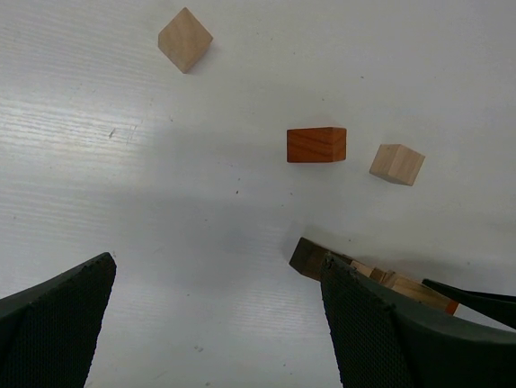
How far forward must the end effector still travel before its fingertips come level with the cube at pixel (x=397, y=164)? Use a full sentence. The remaining forward travel before the fingers are even with the cube at pixel (x=397, y=164) is 157 mm.
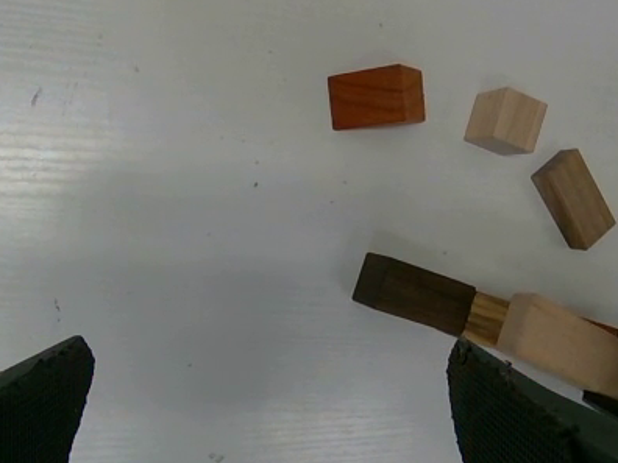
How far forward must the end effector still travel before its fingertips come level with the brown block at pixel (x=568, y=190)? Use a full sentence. The remaining forward travel before the fingers are even with the brown block at pixel (x=568, y=190) is 203 mm.
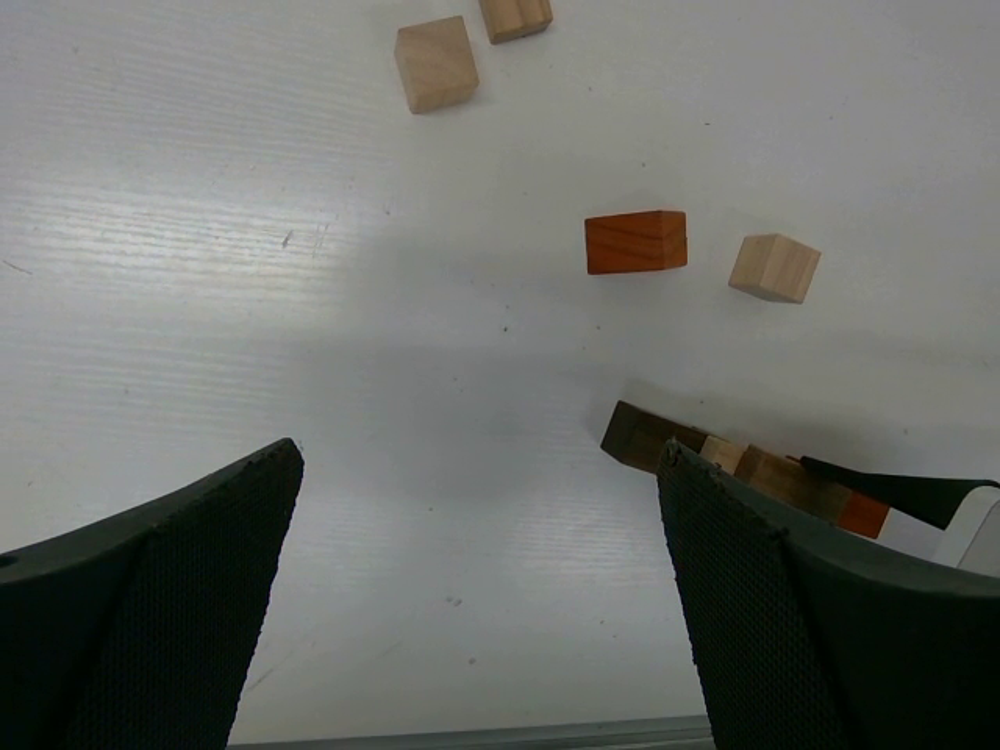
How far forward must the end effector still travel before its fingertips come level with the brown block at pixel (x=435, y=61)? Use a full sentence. The remaining forward travel before the fingers are even with the brown block at pixel (x=435, y=61) is 196 mm.
